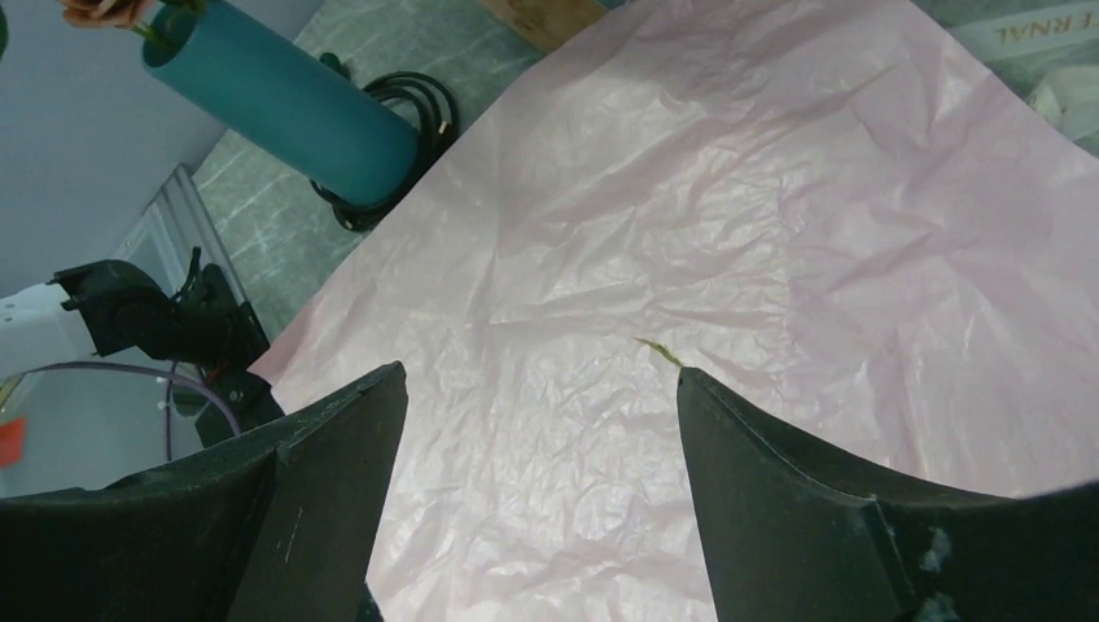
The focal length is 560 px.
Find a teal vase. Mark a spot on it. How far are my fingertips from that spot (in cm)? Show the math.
Where the fingertips would meet: pixel (538, 379), depth ~ 14.9 cm
Teal vase: pixel (235, 68), depth ~ 39.6 cm
Ahead = object depth - fingertip depth = 39.6 - 14.9 = 24.7 cm
Right of the fingertips ~ -22.5 cm
Down from the fingertips ~ -19.0 cm
Straight-line distance = sqrt(ahead**2 + right**2 + down**2) = sqrt(24.7**2 + (-22.5)**2 + (-19.0)**2) = 38.4 cm
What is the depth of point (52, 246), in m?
0.743
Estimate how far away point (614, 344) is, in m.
0.416
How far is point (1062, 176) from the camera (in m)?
0.310
